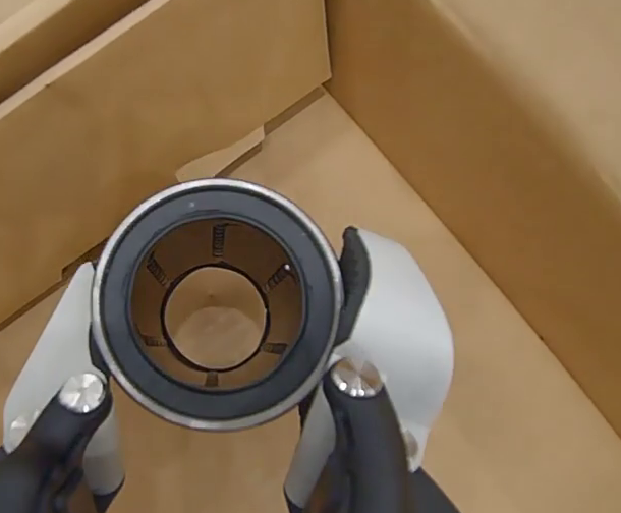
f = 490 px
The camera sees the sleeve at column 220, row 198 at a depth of 104 mm.
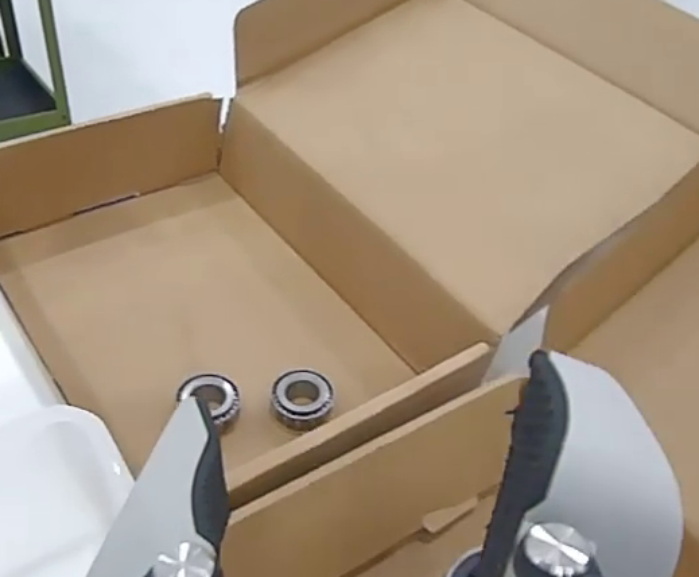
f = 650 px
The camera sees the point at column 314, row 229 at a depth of 473 mm.
